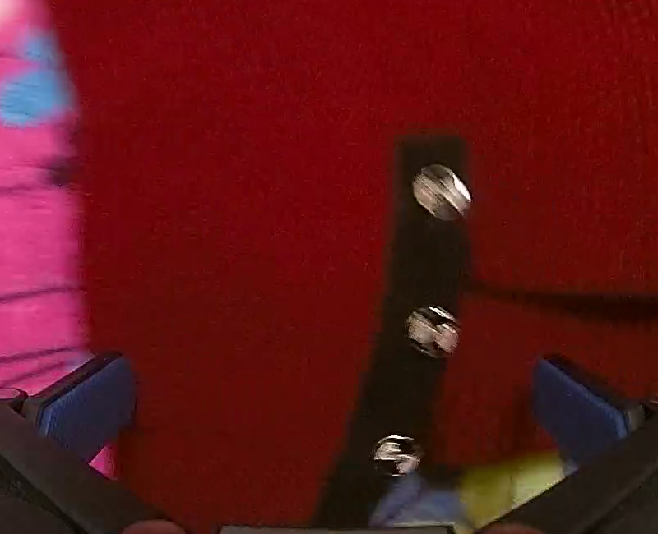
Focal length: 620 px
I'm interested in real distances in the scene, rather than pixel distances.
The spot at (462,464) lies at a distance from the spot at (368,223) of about 8.2 cm.
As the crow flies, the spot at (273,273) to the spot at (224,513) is 7.6 cm.
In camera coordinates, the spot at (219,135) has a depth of 20.3 cm.
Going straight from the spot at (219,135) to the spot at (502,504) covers 15.4 cm.
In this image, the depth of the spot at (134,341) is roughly 18.7 cm.
